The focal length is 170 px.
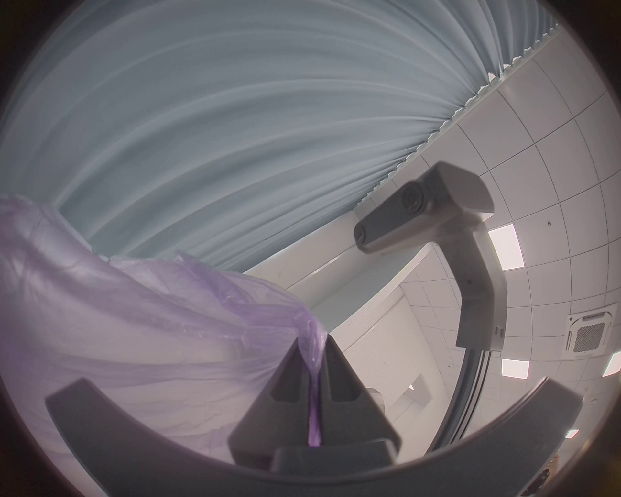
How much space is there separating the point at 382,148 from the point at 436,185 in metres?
1.254

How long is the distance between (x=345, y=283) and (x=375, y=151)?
2.222 meters

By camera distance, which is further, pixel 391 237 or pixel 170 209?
pixel 170 209

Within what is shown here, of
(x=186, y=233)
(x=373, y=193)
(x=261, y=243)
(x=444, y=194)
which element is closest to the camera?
(x=444, y=194)

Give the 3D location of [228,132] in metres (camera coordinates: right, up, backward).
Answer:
(-0.220, 0.314, -0.369)

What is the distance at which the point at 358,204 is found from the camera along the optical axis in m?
2.924

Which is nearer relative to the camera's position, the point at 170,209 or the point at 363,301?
the point at 170,209

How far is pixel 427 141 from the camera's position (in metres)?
1.354

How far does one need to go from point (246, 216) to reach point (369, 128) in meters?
0.809

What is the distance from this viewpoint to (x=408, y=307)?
2917 mm

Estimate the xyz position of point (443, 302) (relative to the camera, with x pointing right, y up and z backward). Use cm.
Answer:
(213.1, -85.3, -215.7)

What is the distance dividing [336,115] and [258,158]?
338mm

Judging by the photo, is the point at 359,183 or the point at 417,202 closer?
the point at 417,202

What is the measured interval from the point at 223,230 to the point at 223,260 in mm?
530

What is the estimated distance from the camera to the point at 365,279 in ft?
7.979

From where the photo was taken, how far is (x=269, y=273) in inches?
98.64

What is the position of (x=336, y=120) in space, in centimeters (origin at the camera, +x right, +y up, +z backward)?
(9.8, 47.8, -52.8)

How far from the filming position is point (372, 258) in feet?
9.808

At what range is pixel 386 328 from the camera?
2.710m

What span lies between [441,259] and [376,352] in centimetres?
191.0

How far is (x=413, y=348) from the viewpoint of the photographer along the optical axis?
109.05 inches

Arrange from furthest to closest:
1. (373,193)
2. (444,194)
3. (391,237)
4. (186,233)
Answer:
(373,193) > (186,233) > (391,237) > (444,194)

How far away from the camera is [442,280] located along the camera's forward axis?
2.054 metres
